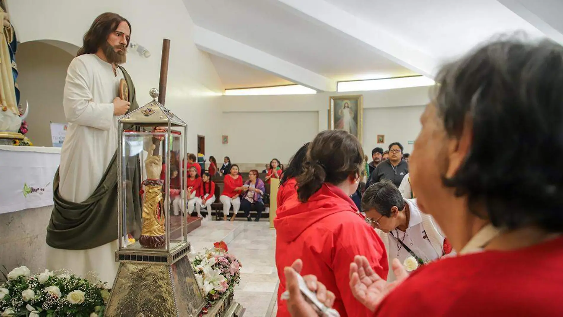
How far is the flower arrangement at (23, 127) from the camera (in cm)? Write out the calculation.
Opposite edges: (27, 101), (31, 145)
True span ≈ 34.7 cm
Apparent span = √((31 − 27)² + (145 − 101)²) = 44 px
Focal length ≈ 390 px
Distance = focal length × true span ÷ apparent span = 390 × 34.7 ÷ 44 = 307.6 cm
